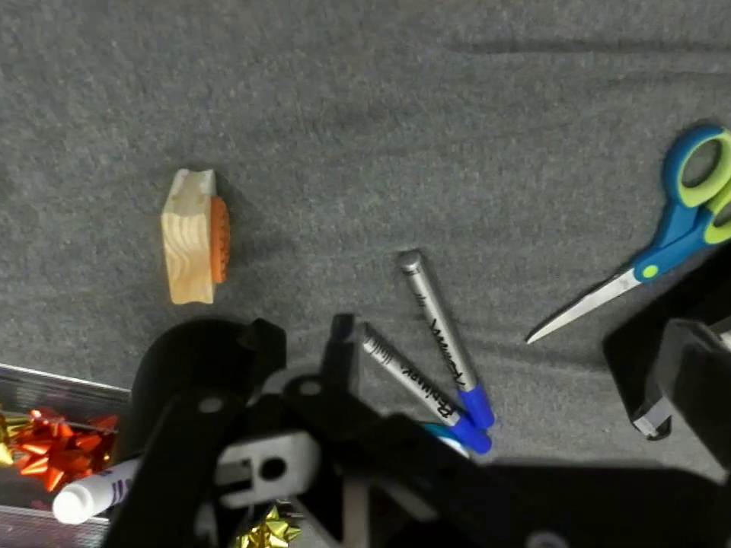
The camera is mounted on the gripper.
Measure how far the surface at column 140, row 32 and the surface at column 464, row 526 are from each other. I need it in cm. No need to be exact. Around 26 cm.
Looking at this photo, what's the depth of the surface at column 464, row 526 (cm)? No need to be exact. Somewhere near 7 cm.
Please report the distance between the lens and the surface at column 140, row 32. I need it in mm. Depth: 261 mm.
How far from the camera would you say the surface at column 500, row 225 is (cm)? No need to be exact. It's 33 cm away.
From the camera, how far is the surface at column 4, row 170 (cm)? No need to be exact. The surface at column 4, row 170 sits about 29 cm away.
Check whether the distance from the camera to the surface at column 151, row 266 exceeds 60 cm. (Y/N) N
